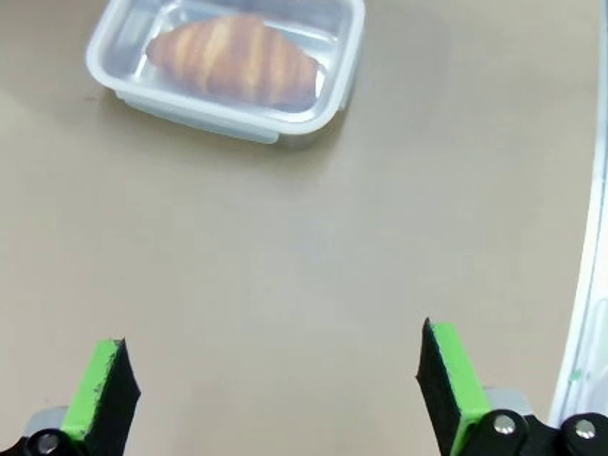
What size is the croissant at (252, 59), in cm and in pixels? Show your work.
Actual size ≈ 13.5 cm
Opposite edges: (152, 40), (316, 72)
Apparent size = √((316 - 152)² + (72 - 40)²) = 167 px
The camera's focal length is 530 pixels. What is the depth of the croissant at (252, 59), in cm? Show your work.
Distance = focal length × actual size / apparent size = 530 × 13.5 / 167 = 42.8 cm
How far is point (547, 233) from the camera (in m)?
0.383
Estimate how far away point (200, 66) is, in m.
0.394
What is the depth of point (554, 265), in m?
0.376
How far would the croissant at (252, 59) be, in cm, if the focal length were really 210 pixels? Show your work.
Distance = focal length × actual size / apparent size = 210 × 13.5 / 167 = 17.0 cm
